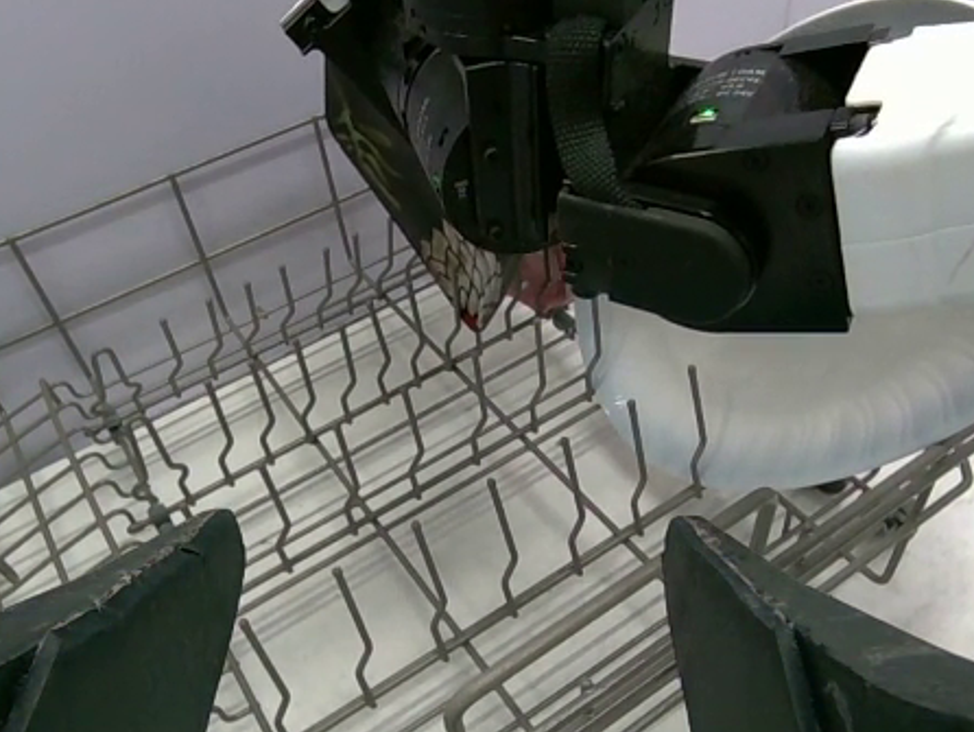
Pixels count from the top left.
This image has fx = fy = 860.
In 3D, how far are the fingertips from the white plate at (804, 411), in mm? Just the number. 326
